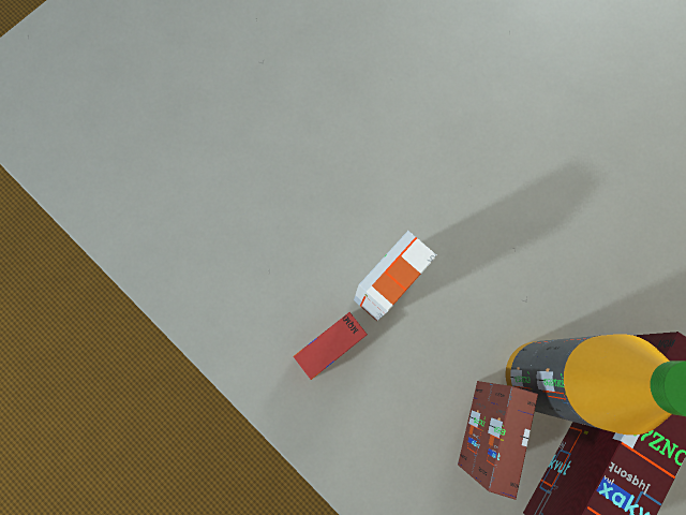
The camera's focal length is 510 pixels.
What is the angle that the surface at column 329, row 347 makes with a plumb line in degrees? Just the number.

90

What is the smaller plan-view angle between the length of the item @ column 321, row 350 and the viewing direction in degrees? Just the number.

47

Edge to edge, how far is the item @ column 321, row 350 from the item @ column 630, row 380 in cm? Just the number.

14

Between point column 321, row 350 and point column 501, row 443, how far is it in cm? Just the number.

17

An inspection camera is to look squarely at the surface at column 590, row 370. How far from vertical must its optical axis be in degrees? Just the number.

65

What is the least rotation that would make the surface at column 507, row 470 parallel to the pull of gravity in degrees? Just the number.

90

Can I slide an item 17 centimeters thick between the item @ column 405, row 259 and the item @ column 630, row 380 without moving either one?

No

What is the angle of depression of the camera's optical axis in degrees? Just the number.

79

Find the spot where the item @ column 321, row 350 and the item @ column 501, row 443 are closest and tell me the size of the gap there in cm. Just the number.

11

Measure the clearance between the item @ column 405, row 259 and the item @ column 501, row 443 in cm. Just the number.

11

